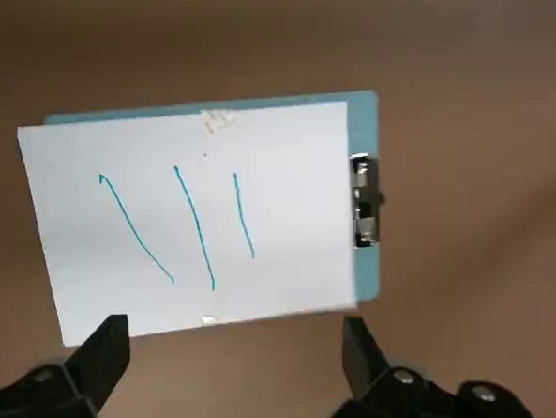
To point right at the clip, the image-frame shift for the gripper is up.
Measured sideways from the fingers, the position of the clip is 11.5 cm right.
